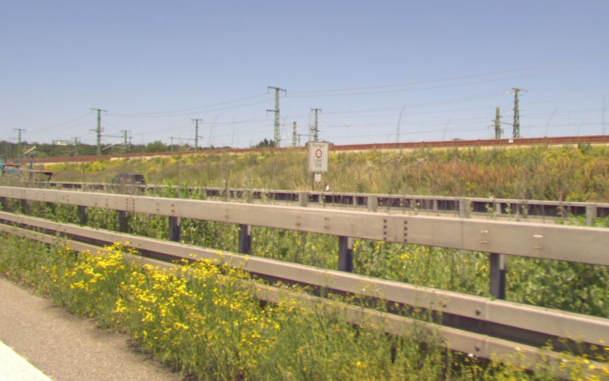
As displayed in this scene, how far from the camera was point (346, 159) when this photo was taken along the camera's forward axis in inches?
1718

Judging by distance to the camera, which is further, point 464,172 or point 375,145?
point 375,145

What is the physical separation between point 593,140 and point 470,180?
9013 mm

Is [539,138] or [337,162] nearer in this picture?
[539,138]

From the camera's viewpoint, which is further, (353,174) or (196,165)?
(196,165)

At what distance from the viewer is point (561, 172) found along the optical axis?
25111 mm

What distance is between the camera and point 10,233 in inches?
352

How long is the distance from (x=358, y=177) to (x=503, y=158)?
32.1 feet

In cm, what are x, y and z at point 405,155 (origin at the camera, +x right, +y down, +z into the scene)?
(771, -253, 3867)

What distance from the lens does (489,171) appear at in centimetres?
2863

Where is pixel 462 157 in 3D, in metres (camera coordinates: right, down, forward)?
(11.01, -2.22, 34.88)

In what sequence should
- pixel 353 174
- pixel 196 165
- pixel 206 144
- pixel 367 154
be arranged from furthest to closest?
pixel 196 165, pixel 367 154, pixel 353 174, pixel 206 144

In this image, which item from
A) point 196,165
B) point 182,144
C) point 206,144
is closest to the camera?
point 206,144

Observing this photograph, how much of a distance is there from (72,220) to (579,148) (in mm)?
29978

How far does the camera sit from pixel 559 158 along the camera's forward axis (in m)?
29.7

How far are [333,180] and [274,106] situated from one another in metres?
37.0

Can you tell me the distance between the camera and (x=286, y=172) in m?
42.3

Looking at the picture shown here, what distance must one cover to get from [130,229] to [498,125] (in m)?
62.0

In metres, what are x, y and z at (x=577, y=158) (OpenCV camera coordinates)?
(15.97, -1.82, 28.67)

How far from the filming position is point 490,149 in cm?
3581

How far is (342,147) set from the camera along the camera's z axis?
46.9m

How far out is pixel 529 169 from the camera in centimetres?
2732

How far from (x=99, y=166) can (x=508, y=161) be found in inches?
2596
